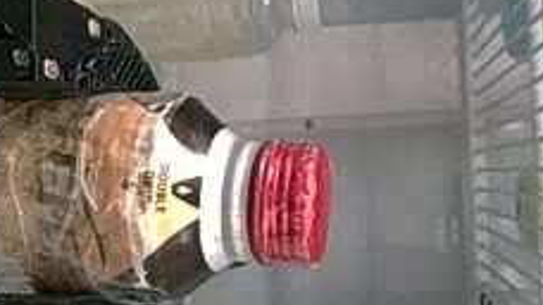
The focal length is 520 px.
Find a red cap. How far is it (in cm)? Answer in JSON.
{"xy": [294, 203], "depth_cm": 14.7}
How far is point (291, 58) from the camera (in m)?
0.489
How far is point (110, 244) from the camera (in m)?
0.142
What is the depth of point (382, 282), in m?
0.492
